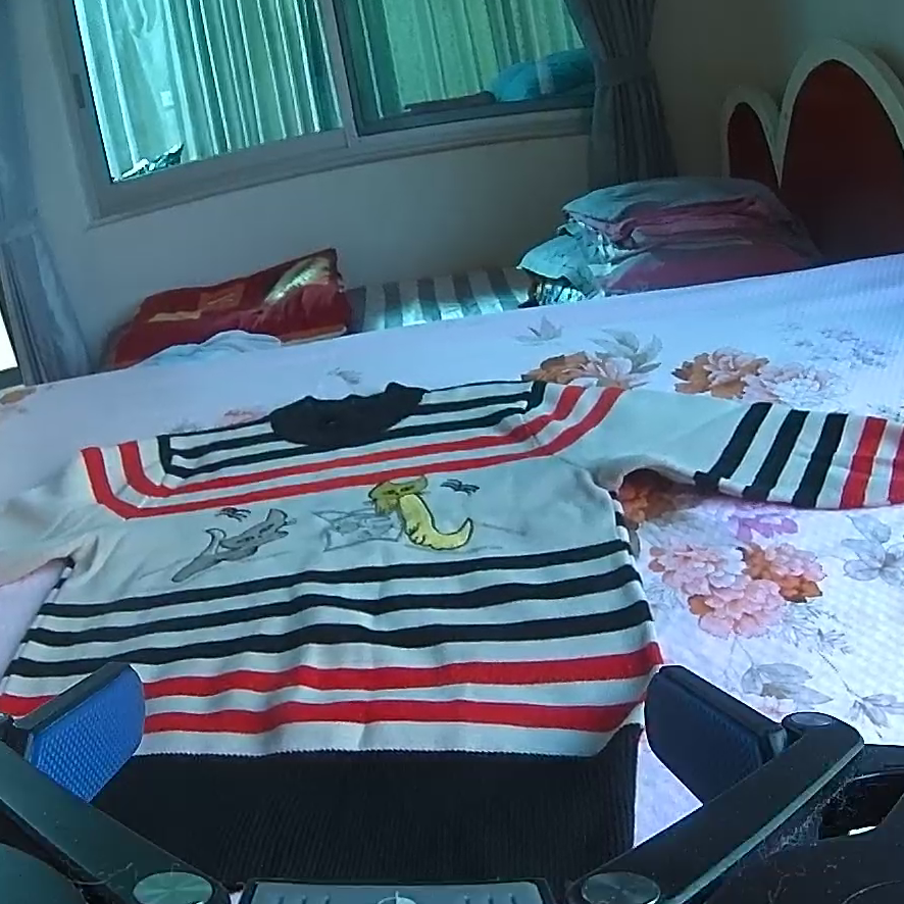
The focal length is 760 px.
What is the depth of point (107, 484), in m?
0.719
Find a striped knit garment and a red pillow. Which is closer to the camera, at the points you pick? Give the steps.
Striped knit garment: at (366, 582), depth ≈ 53.0 cm
Red pillow: at (298, 300), depth ≈ 189.6 cm
Compare the depths: 53.0 < 189.6
Closer: striped knit garment
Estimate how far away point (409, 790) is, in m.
0.366
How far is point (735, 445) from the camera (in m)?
0.593
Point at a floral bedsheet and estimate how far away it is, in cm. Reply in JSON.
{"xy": [888, 632], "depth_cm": 38.3}
